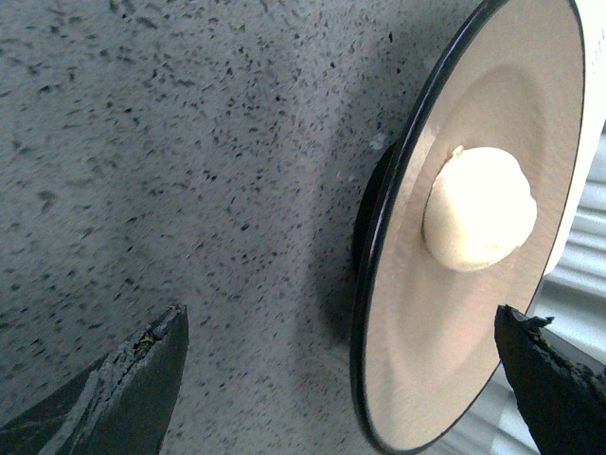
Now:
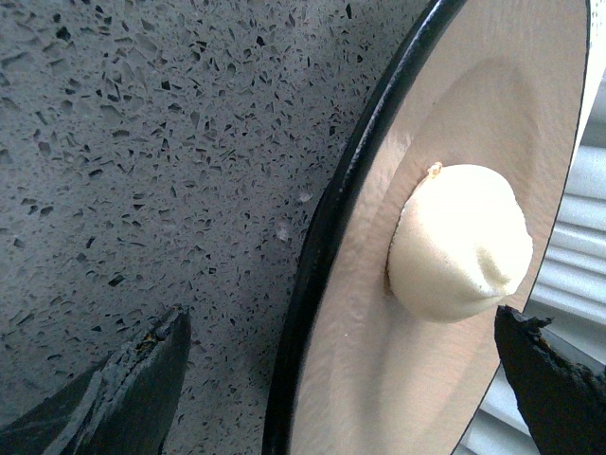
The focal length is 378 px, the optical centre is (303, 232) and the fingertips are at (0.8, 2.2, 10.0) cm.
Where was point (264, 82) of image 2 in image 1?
[333, 93]
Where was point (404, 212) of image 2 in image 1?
[435, 185]
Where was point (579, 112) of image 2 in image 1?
[583, 103]
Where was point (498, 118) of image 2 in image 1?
[509, 110]
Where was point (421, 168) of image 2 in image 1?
[447, 151]
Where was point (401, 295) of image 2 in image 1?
[434, 249]
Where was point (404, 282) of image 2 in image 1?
[435, 240]
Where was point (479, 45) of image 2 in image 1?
[491, 57]
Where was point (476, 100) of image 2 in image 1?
[490, 97]
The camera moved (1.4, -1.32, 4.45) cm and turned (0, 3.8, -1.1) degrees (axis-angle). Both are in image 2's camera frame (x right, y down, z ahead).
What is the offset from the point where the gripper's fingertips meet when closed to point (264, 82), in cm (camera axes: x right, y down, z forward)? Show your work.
Same point in image 1: (333, 93)
Lens distortion: small
Without the rotation = (333, 93) rotated by (0, -3.8, 1.1) degrees = (311, 94)
Parallax in x = 311 - 264 = 47 px
Pixels from centre = 311 - 303 = 8 px
Depth = (focal length * move right - pixels from centre * move ahead) / parallax = (378 * 1.4 - 8 * 4.45) / 47 = (529.2 - 35.6) / 47 = 493.6 / 47 = 10.5 cm
Right of the camera = (x - centre x) * depth / focal length = (264 - 303) * 10.5 / 378 = -1.1 cm
Down from the camera = (y - centre y) * depth / focal length = (82 - 232) * 10.5 / 378 = -4.2 cm
Offset = (right, down, depth) - fingertips = (-1.1, -4.2, 10.5) - (0.8, 2.2, 10.0) = (-1.9, -6.4, 0.5) cm
Would the fingertips close on that exact spot? no
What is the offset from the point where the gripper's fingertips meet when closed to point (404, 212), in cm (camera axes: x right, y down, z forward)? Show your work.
Same point in image 1: (435, 185)
Lens distortion: small
Without the rotation = (435, 185) rotated by (0, -3.8, 1.1) degrees = (408, 188)
Parallax in y = 188 - 212 = -24 px
Pixels from centre = 188 - 232 = -44 px
Depth = (focal length * move down - pixels from centre * move ahead) / parallax = (378 * (-1.32) - (-44) * 4.45) / (-24) = (-498.96 - (-195.8)) / (-24) = -303.16 / (-24) = 12.6 cm
Right of the camera = (x - centre x) * depth / focal length = (404 - 303) * 12.6 / 378 = 3.4 cm
Down from the camera = (y - centre y) * depth / focal length = (212 - 232) * 12.6 / 378 = -0.7 cm
Offset = (right, down, depth) - fingertips = (3.4, -0.7, 12.6) - (0.8, 2.2, 10.0) = (2.6, -2.9, 2.6) cm
Would the fingertips close on that exact spot? no
